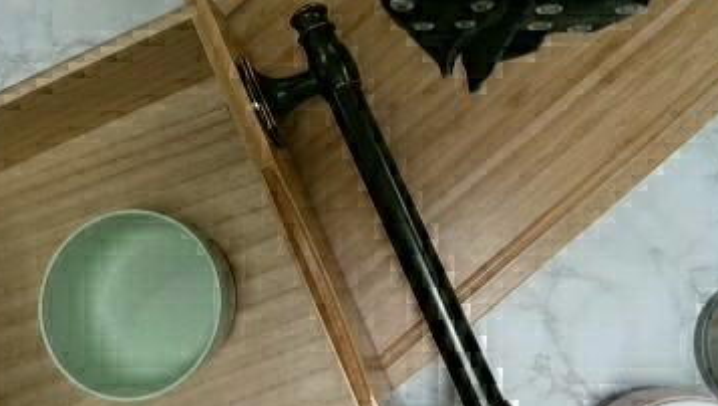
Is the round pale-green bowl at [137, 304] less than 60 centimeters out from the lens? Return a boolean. true
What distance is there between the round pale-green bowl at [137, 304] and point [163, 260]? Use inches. approx. 1.3 inches
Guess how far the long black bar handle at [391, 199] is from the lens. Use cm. approx. 35.5 centimeters
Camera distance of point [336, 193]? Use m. approx. 0.425 meters
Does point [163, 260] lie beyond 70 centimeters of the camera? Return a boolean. false
